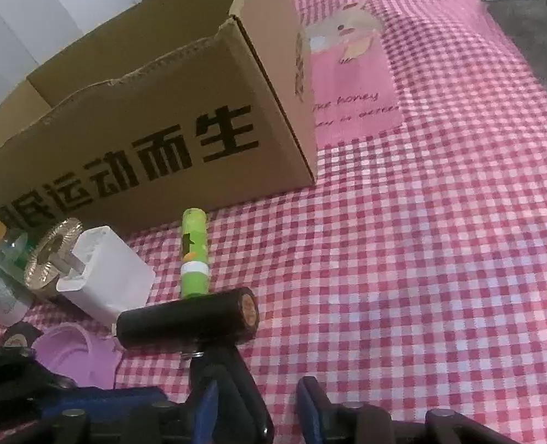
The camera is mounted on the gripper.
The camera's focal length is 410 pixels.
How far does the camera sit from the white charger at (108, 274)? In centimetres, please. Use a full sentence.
The range from the camera to the white charger at (108, 274) is 20.3 cm.
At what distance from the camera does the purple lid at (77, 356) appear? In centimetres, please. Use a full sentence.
From the lens, the purple lid at (77, 356) is about 21.5 cm away.
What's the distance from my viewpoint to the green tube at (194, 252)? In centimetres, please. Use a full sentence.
The estimated depth of the green tube at (194, 252) from the camera is 21.8 cm.
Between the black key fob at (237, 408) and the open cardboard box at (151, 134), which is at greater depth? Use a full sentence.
Seen from the camera, of the black key fob at (237, 408) and the open cardboard box at (151, 134) the further one is the open cardboard box.
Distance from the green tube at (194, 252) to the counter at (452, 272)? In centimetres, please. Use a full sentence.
Measured point to point, the counter at (452, 272) and the green tube at (194, 252) are 13.2 cm apart.
